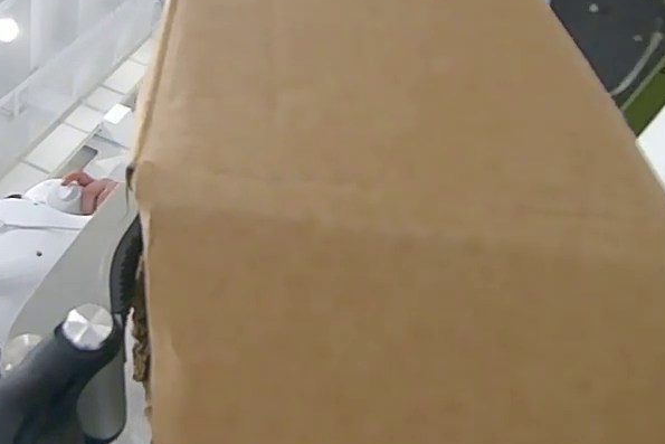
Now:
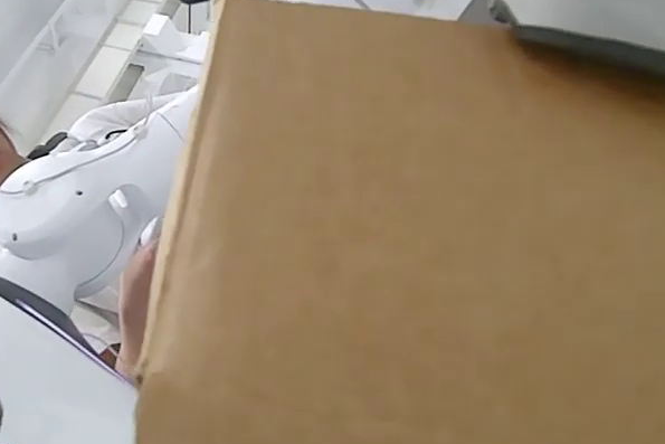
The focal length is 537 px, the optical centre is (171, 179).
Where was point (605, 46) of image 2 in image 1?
moved
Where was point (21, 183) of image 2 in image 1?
out of view
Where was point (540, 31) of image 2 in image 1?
moved
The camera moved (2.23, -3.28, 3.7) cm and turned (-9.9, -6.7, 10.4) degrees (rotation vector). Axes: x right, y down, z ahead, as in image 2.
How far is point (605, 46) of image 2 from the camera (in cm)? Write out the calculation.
Match in image 1: it moved, so can't triangulate
Depth ≈ 7.9 cm
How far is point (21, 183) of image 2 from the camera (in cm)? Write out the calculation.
Match in image 1: out of view, so can't triangulate
Depth ≈ 51.6 cm
